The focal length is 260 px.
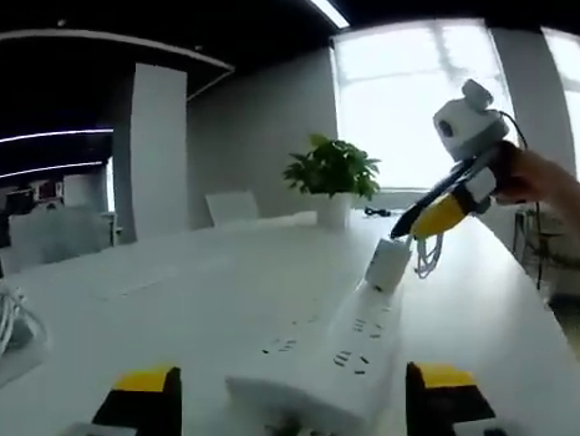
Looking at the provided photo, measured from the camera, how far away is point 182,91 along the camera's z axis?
2723 millimetres

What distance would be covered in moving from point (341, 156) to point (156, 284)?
2.565ft

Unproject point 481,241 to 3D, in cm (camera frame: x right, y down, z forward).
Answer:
(55.6, 5.1, 61.9)

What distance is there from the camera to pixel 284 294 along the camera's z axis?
1.078 ft

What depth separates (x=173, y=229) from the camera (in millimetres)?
2754

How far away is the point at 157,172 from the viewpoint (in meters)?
2.570

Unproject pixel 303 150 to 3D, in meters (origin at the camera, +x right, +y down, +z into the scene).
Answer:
(0.139, -0.724, 2.748)

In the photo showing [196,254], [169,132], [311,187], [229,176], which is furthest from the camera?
[229,176]

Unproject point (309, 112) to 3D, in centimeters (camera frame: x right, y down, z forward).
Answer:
(20.7, -112.9, 266.4)

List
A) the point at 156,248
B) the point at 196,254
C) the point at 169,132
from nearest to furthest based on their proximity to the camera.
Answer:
the point at 196,254 < the point at 156,248 < the point at 169,132

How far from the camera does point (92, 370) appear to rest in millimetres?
147

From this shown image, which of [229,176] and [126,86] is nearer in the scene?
[126,86]

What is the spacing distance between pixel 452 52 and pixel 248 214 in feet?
8.006

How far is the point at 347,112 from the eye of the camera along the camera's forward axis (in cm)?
255.0

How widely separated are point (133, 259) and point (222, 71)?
3139 millimetres

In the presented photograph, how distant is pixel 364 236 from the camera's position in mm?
758

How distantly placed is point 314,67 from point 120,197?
2570 millimetres

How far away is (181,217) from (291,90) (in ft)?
6.235

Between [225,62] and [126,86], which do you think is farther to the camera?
[225,62]

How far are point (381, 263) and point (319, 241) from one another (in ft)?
1.534

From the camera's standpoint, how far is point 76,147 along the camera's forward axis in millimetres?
3562

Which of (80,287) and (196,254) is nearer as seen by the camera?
(80,287)

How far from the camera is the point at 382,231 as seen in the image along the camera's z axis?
2.770ft
